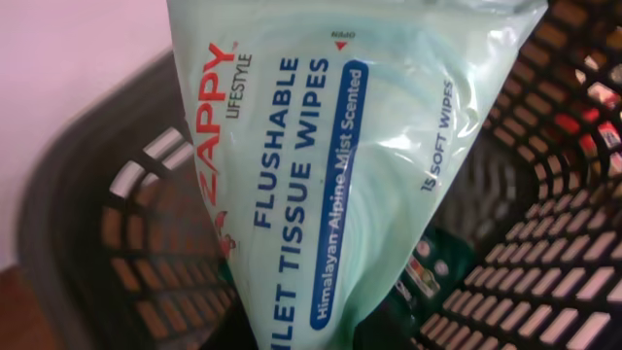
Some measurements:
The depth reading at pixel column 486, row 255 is 36.1 centimeters.
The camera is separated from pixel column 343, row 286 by 6.5 centimeters.
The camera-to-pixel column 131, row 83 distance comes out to 20.0 centimeters.
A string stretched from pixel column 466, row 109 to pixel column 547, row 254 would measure 25.8 centimeters.
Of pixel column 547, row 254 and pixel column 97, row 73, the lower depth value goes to pixel column 547, row 254.
